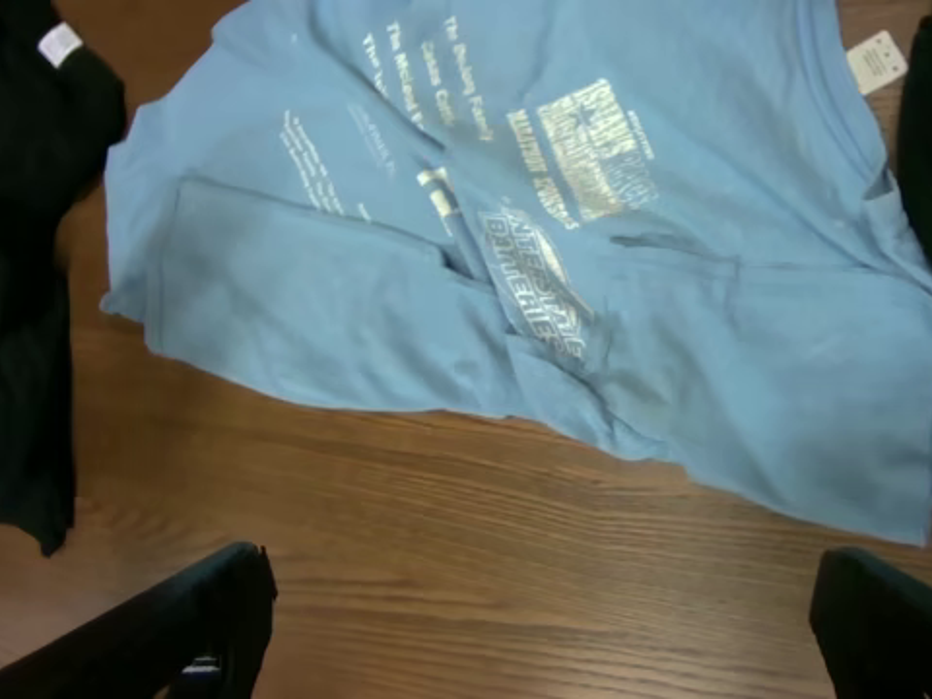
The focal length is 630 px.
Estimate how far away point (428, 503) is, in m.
0.442
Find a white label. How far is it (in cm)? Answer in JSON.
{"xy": [878, 61], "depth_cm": 32.9}
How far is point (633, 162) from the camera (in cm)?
38.3
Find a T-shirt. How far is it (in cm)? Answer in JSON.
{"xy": [532, 210], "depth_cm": 41.0}
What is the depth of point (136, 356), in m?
0.570
